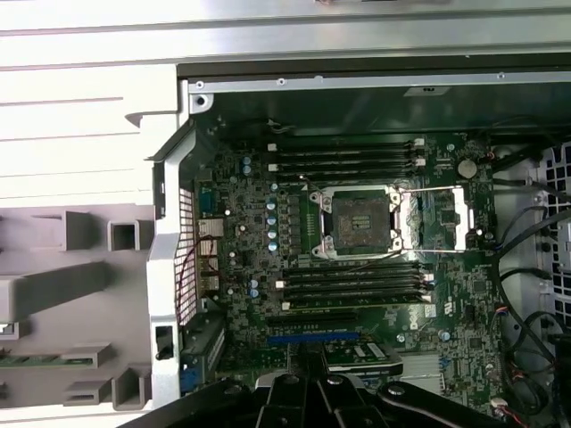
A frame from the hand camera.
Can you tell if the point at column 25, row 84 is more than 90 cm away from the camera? no
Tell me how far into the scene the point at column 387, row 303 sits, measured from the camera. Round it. around 36 cm
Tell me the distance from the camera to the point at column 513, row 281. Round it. around 38 cm
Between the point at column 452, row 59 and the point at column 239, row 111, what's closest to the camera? the point at column 452, row 59
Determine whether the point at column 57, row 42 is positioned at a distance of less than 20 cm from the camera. no
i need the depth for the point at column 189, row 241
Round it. around 30 cm
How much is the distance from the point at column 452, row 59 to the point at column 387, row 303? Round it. around 23 cm
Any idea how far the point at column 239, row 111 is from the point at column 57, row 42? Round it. around 27 cm
